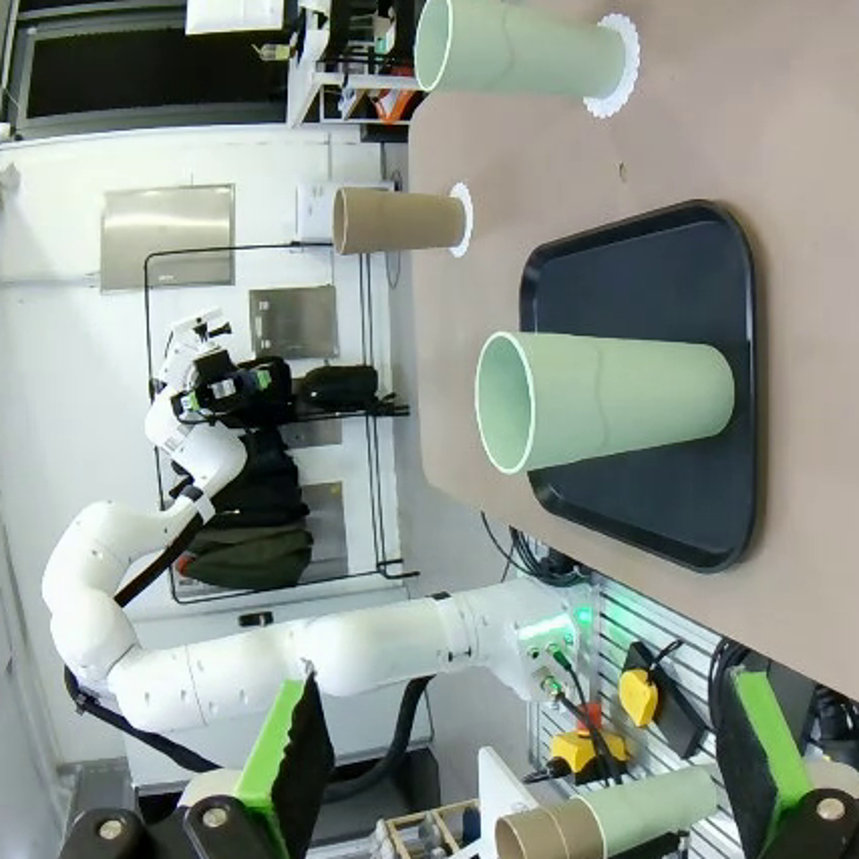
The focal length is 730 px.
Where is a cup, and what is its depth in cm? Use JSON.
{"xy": [562, 397], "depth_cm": 41.0}
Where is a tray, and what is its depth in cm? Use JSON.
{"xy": [668, 274], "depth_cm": 52.3}
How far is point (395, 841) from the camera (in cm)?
317.0
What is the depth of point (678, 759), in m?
0.832
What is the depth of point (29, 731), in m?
3.635
